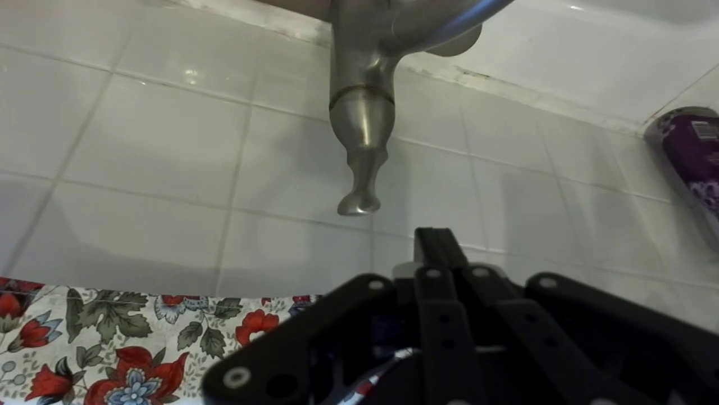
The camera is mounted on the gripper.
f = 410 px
Operator: Does pixel column 474, row 359 appear closer to the camera than pixel column 263, row 94 in this picture?
(A) Yes (B) No
Robot: A
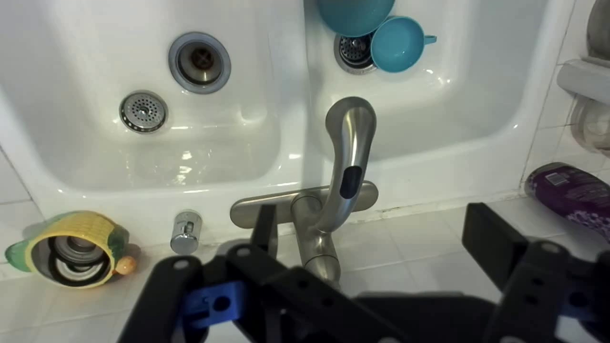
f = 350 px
Operator: Does pixel column 493, row 217 appear closer to the camera than pixel column 557, row 18 in this picture?
(A) No (B) Yes
Robot: B
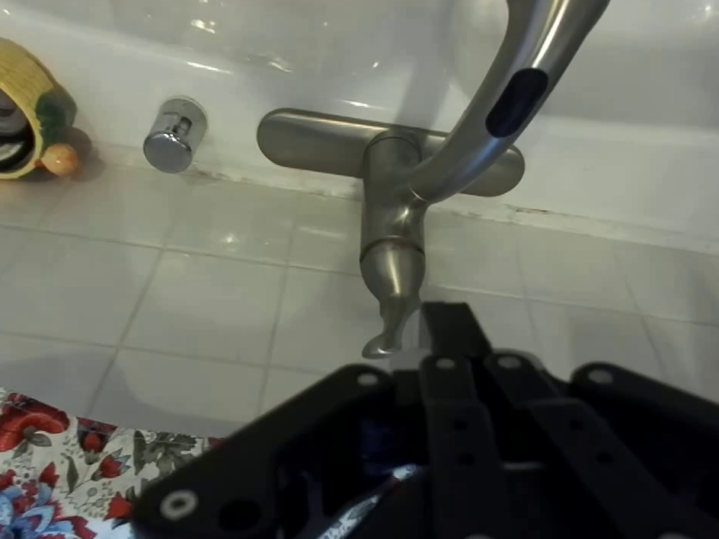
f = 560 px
Operator: Does pixel column 452, row 384 appear closer to the camera than pixel column 451, row 178 in this picture?
(A) Yes (B) No
Robot: A
